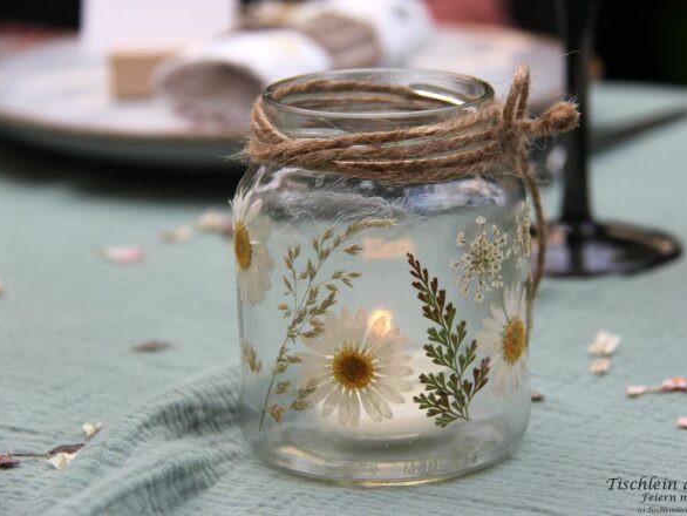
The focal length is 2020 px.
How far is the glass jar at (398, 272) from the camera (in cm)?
51.4
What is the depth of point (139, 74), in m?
0.868
